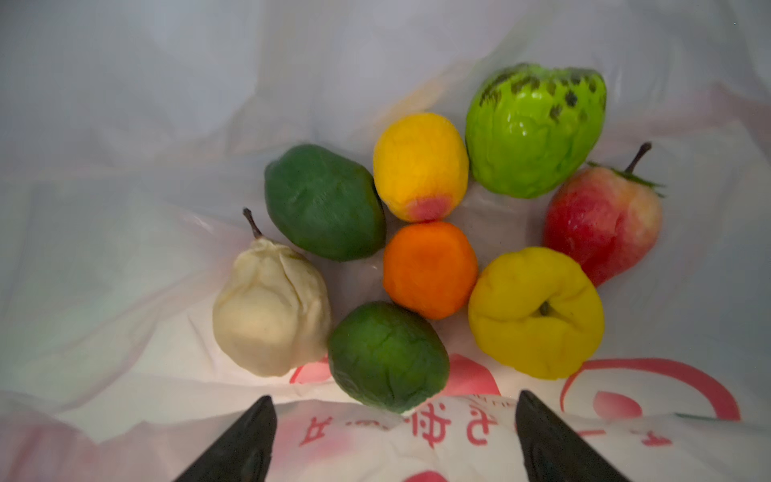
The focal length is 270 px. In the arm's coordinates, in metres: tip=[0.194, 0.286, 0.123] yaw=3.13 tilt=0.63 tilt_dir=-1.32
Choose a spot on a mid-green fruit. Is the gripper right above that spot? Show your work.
Mid-green fruit: pixel (536, 111)
Where the gripper would land: (410, 359)
Offset right in the picture ≈ 0.072 m
Offset up in the picture ≈ 0.124 m
Picture right, in the arm's axes = (cos(yaw), sin(yaw)) = (cos(3.13), sin(3.13)) = (-1.000, 0.012)
Picture up, in the arm's axes = (-sin(yaw), cos(yaw)) = (-0.012, -1.000)
Move = offset right · picture right + offset up · picture up = 0.072 · (-1.000, 0.012) + 0.124 · (-0.012, -1.000) = (-0.073, -0.123) m
Goal = tip + move = (0.194, 0.286) + (-0.073, -0.123) = (0.121, 0.163) m
Length of the move = √((-0.073)² + (-0.123)²) = 0.143 m
Lined up (within 0.02 m)? 0.143 ≥ 0.02, so no
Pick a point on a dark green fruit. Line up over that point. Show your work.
Dark green fruit: pixel (389, 360)
Where the gripper would land: (410, 359)
Offset right in the picture ≈ -0.011 m
Offset up in the picture ≈ 0.000 m
Picture right, in the arm's axes = (cos(yaw), sin(yaw)) = (cos(3.13), sin(3.13)) = (-1.000, 0.012)
Picture up, in the arm's axes = (-sin(yaw), cos(yaw)) = (-0.012, -1.000)
Move = offset right · picture right + offset up · picture up = -0.011 · (-1.000, 0.012) + 0.000 · (-0.012, -1.000) = (0.011, 0.000) m
Goal = tip + move = (0.194, 0.286) + (0.011, 0.000) = (0.205, 0.286) m
Length of the move = √(0.011² + 0.000²) = 0.011 m
Already lined up (within 0.02 m)? 0.011 < 0.02, so yes
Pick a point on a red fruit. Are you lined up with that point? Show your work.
Red fruit: pixel (603, 216)
Where the gripper would land: (410, 359)
Offset right in the picture ≈ 0.113 m
Offset up in the picture ≈ 0.076 m
Picture right, in the arm's axes = (cos(yaw), sin(yaw)) = (cos(3.13), sin(3.13)) = (-1.000, 0.012)
Picture up, in the arm's axes = (-sin(yaw), cos(yaw)) = (-0.012, -1.000)
Move = offset right · picture right + offset up · picture up = 0.113 · (-1.000, 0.012) + 0.076 · (-0.012, -1.000) = (-0.114, -0.075) m
Goal = tip + move = (0.194, 0.286) + (-0.114, -0.075) = (0.080, 0.211) m
Length of the move = √((-0.114)² + (-0.075)²) = 0.136 m
Lined up (within 0.02 m)? 0.136 ≥ 0.02, so no
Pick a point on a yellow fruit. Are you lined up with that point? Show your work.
Yellow fruit: pixel (421, 158)
Where the gripper would land: (410, 359)
Offset right in the picture ≈ 0.011 m
Offset up in the picture ≈ 0.108 m
Picture right, in the arm's axes = (cos(yaw), sin(yaw)) = (cos(3.13), sin(3.13)) = (-1.000, 0.012)
Picture up, in the arm's axes = (-sin(yaw), cos(yaw)) = (-0.012, -1.000)
Move = offset right · picture right + offset up · picture up = 0.011 · (-1.000, 0.012) + 0.108 · (-0.012, -1.000) = (-0.012, -0.108) m
Goal = tip + move = (0.194, 0.286) + (-0.012, -0.108) = (0.182, 0.178) m
Length of the move = √((-0.012)² + (-0.108)²) = 0.109 m
Lined up (within 0.02 m)? 0.109 ≥ 0.02, so no
